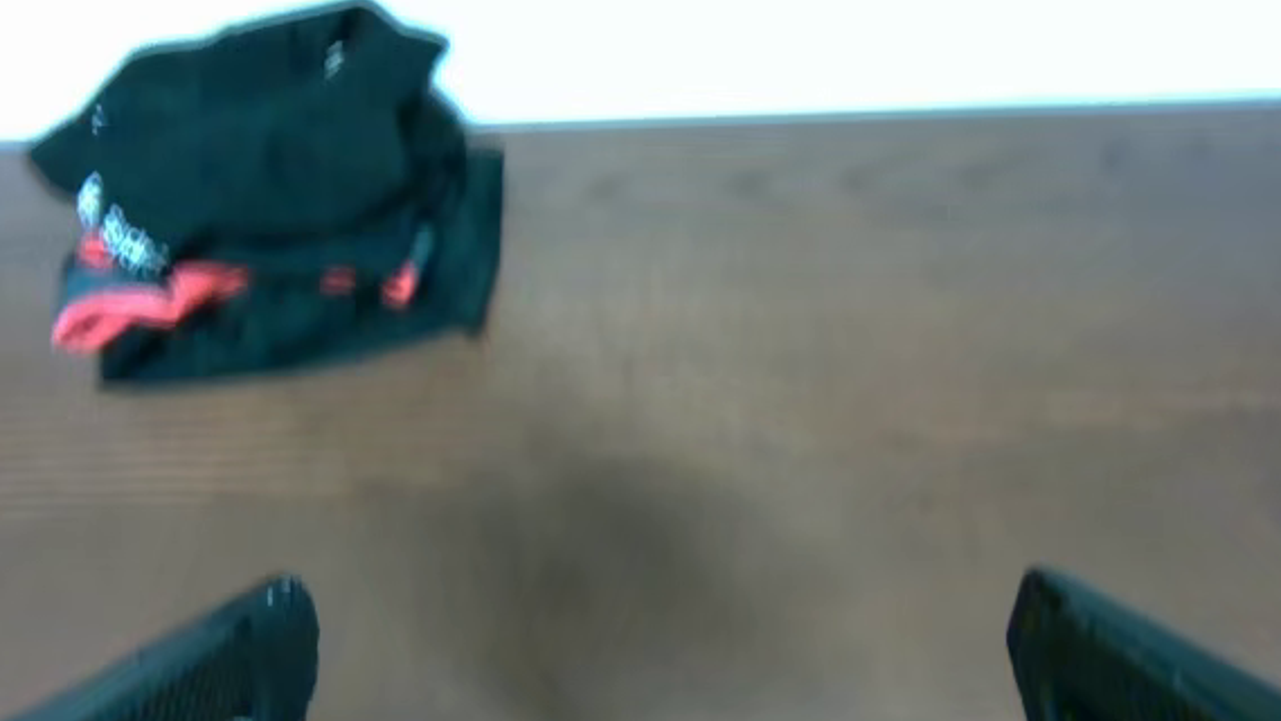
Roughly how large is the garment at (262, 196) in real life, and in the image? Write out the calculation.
Real span ≈ 26.6 cm
Edge pixels: (86, 232), (488, 150)
Apparent span = √((488 − 86)² + (232 − 150)²) = 410 px
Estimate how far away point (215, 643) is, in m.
0.073
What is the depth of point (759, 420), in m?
0.443
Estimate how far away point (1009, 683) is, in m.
0.350
